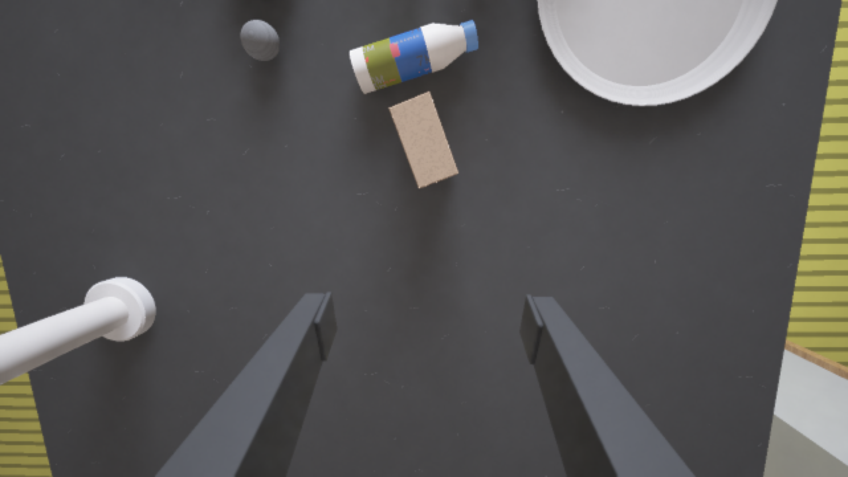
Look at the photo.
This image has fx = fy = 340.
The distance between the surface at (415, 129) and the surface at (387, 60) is 4.6 inches.
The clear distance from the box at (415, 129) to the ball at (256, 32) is 6.8 inches.
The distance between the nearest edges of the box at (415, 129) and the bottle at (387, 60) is 1.7 inches.
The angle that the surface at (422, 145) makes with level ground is 0°.
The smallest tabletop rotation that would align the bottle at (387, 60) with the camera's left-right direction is 16°.
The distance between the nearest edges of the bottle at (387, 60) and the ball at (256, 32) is 3.6 inches.
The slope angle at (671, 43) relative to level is 0°.
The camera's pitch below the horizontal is 80°.
